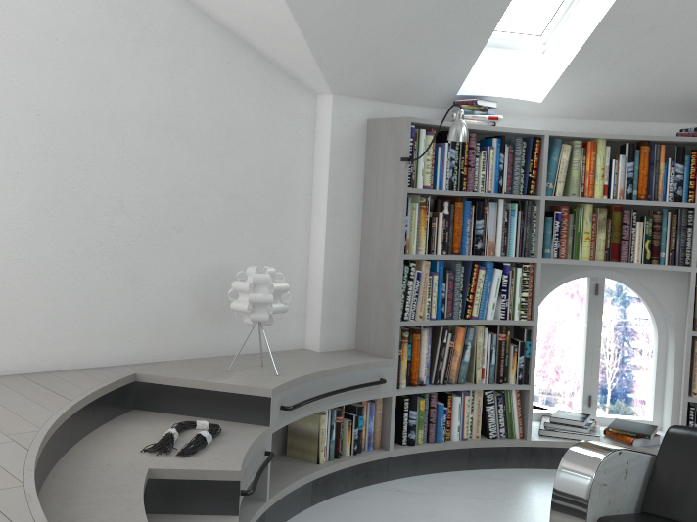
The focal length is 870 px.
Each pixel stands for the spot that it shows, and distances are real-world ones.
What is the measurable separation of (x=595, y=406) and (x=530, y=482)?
3613mm

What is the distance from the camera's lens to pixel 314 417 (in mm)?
4611

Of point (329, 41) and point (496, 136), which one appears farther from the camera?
point (496, 136)

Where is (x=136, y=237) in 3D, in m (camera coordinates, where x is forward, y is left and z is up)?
(4.30, 1.06, 0.12)

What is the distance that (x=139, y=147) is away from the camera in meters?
4.27

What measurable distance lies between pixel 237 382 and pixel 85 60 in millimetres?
1681

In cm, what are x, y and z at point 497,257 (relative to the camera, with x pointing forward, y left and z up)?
(519, -89, 2)

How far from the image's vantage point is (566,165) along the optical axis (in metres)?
5.27

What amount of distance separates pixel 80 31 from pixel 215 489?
2197 mm

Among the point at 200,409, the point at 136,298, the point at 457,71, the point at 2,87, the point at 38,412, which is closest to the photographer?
the point at 38,412

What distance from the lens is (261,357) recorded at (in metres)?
4.46

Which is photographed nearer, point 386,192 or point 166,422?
point 166,422

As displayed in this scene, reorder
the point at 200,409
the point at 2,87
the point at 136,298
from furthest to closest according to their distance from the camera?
the point at 136,298 > the point at 200,409 > the point at 2,87

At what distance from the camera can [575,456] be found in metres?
3.39

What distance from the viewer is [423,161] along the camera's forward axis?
4.93m

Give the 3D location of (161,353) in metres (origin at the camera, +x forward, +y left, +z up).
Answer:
(4.46, 0.96, -0.47)

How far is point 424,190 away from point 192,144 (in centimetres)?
134

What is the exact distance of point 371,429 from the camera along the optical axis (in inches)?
193

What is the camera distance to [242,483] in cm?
348

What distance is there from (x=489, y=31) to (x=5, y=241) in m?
2.76

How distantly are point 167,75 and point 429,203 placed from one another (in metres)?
1.66

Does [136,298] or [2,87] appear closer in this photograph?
[2,87]

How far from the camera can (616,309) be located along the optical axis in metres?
22.2
